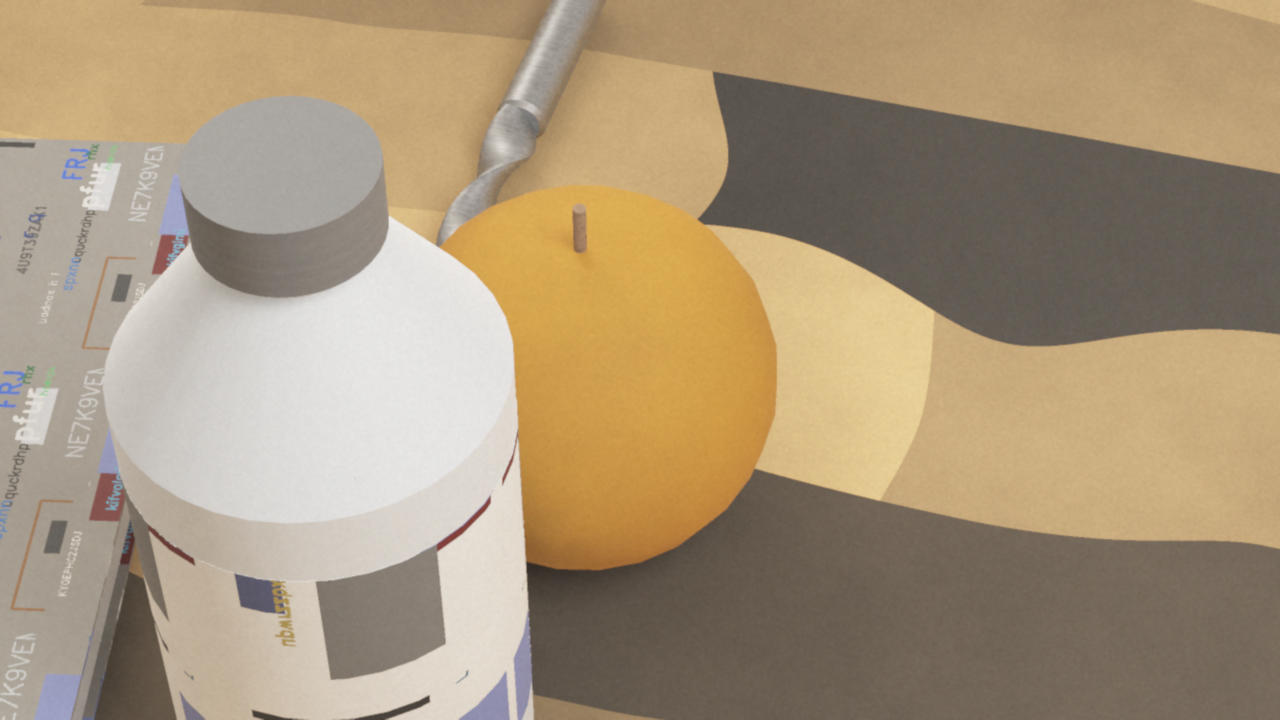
Which one is closer to the lens, the surface at (99,524) or the bottle at (321,443), in this image?

bottle at (321,443)

Estimate the distance from the camera to the surface at (218,132). I need it in cm. Number only.

37.8

In the actual world, the surface at (101,422) is how far from the surface at (41,449)? I need it in cm. Number only.

1.3

I want to know how far the surface at (41,449) is from the camera. I need it in cm. Number only.

50.6

What's the distance from my viewpoint to the surface at (140,587)? I need it in cm. Number only.

50.1

From where the camera sits, does the surface at (396,209) lie nearer than the surface at (33,683)? Write 1 for yes and 0 for no.

0

does the camera sit more than 70cm from the surface at (101,422)
Write 1 for yes and 0 for no.

0

